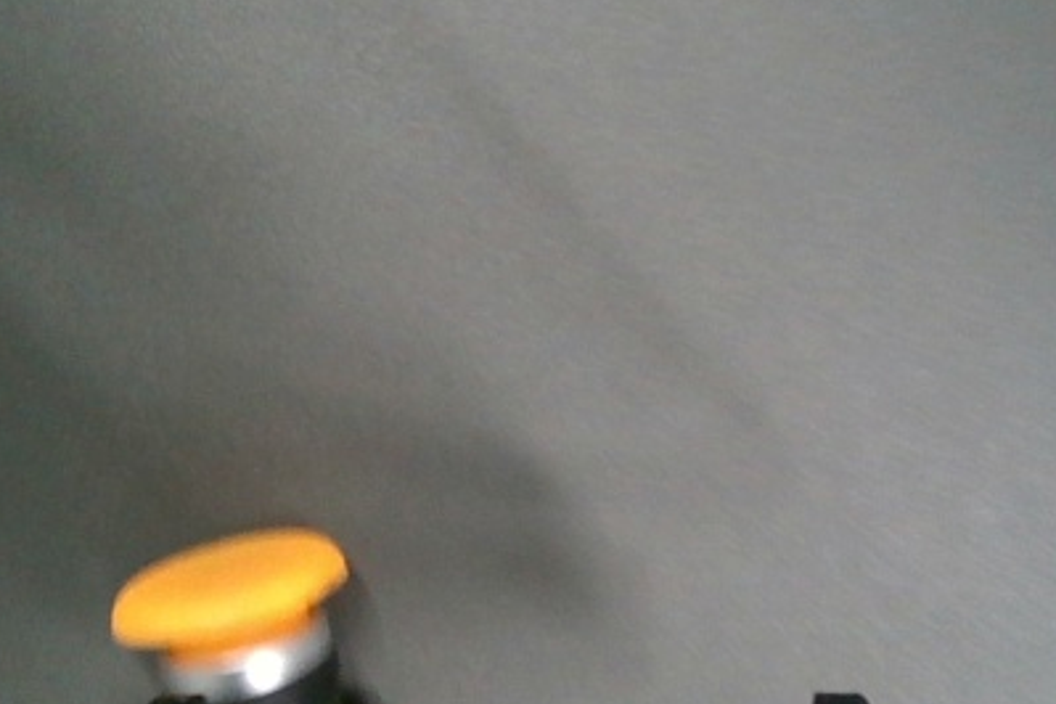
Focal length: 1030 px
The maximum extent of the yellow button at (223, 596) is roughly 38 mm.
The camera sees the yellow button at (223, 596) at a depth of 167 mm.
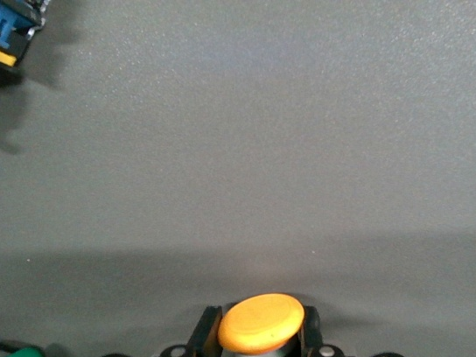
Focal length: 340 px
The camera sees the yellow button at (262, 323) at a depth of 147 mm.
